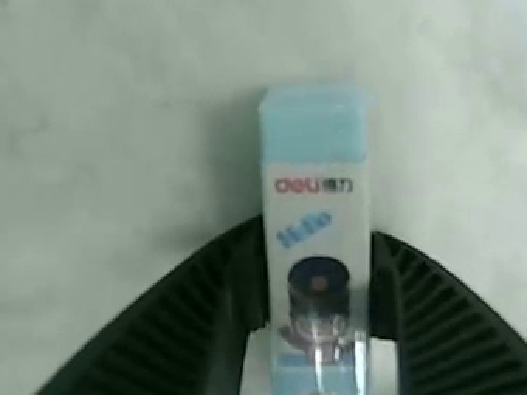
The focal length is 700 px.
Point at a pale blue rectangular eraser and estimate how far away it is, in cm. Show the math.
Location: (315, 123)
Edges: (261, 123), (366, 123)
Span in pixels = 366 - 261 = 105 px
Physical span: about 1.6 cm
Depth = focal length * physical span / span in pixels = 700 * 1.6 / 105 = 10.7 cm
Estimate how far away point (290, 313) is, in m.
0.12
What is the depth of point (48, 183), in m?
0.12
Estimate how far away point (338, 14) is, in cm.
11.7
